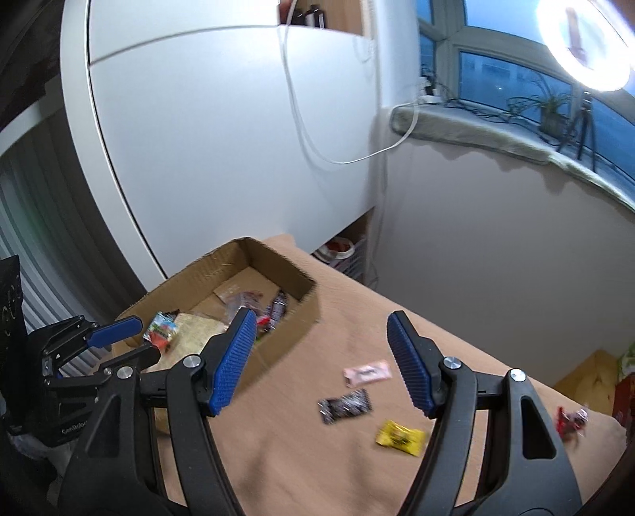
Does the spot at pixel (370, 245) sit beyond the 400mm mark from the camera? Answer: Yes.
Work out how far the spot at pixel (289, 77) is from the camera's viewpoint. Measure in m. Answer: 0.353m.
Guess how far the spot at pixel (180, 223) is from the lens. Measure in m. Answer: 0.331m.
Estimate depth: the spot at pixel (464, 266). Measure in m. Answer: 0.641m.
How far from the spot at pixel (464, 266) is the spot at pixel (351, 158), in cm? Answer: 45.5cm.
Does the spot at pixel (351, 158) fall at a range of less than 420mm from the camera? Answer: No.
